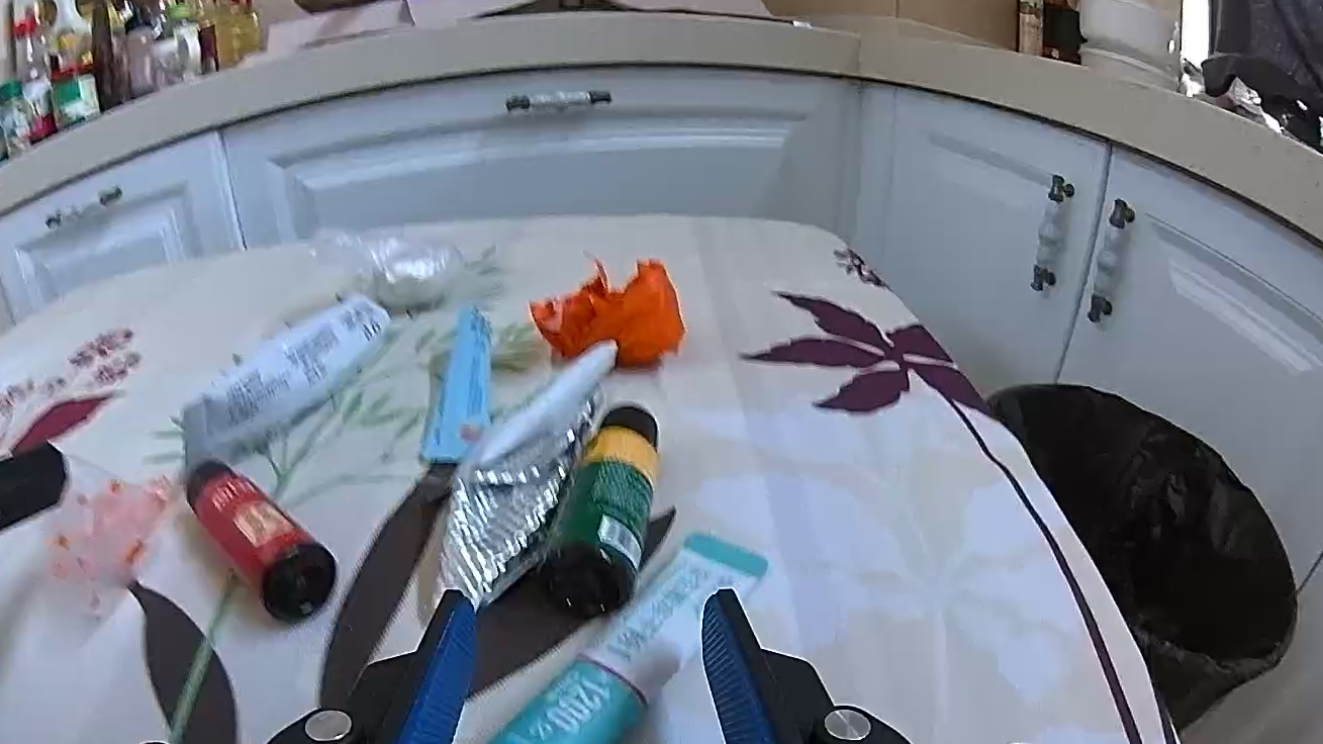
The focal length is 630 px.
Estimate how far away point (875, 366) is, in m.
0.247
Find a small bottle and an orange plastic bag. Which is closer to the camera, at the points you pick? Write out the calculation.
Small bottle: pixel (596, 536), depth: about 14.3 cm
Orange plastic bag: pixel (636, 317), depth: about 23.9 cm
Comparison: 14.3 < 23.9
Answer: small bottle
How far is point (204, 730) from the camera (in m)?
0.120
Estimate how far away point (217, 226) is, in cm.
60.4
